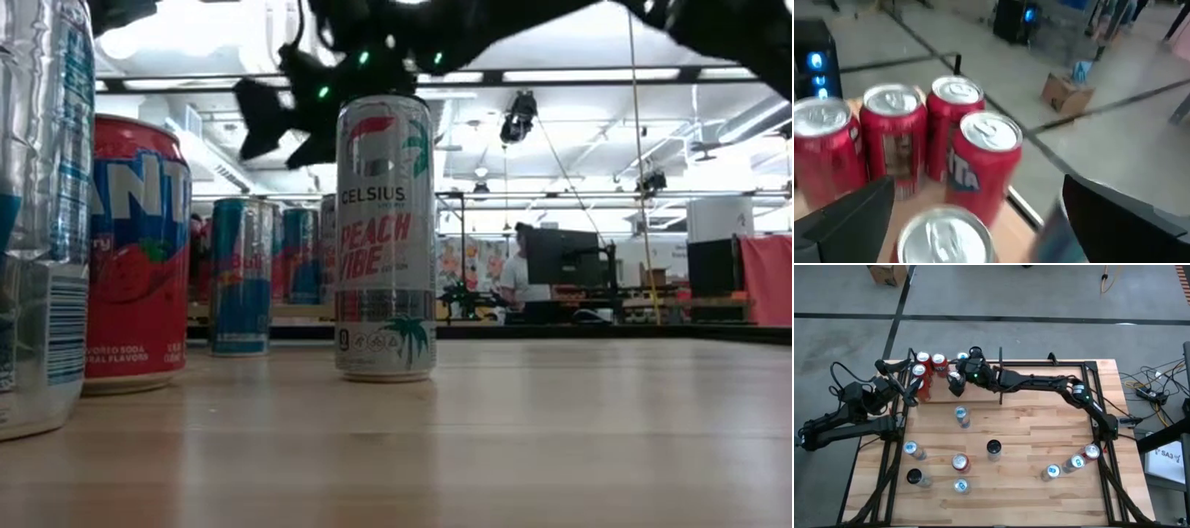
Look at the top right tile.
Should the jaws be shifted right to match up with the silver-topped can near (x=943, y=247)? No.
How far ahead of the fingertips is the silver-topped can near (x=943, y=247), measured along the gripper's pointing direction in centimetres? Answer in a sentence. The approach-axis offset between the TCP and the silver-topped can near (x=943, y=247) is 1.7 cm.
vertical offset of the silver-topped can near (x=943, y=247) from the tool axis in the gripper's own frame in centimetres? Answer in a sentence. In the wrist camera image, the vertical offset of the silver-topped can near (x=943, y=247) from the gripper's pointing line is 4.7 cm down.
